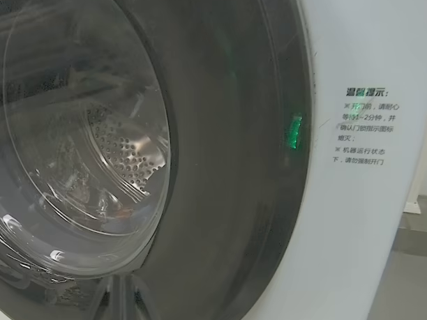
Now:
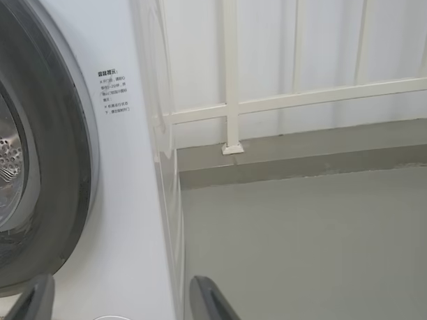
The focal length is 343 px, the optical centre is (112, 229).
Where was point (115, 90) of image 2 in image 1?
[369, 126]
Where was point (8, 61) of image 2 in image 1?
[203, 46]
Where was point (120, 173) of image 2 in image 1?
[318, 257]
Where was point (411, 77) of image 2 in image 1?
out of view
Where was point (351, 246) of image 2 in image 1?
out of view
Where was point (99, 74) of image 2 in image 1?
[348, 93]
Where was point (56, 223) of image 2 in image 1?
[193, 306]
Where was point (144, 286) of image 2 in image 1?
out of view
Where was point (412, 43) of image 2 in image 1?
out of view
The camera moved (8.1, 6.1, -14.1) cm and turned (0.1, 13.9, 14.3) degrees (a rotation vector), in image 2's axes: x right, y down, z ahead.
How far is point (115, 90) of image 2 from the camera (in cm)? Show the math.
Match in image 1: (369, 126)
Lens distortion: too large to triangulate
Estimated depth ≈ 38.3 cm
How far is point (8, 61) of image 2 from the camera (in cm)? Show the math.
Match in image 1: (203, 46)
Lens distortion: small
With the camera's turn undone = (203, 46) rotated by (-0.1, -13.9, -14.3) degrees = (72, 44)
Parallax in x = 72 − 8 = 64 px
Pixels from centre = 72 − 112 = -40 px
Depth = (focal length × move right − pixels from centre × move ahead) ÷ parallax = (343 × 8.1 − (-40) × (-14.1)) ÷ 64 = (2778.3 − 564) ÷ 64 = 2214.3 ÷ 64 = 34.6 cm
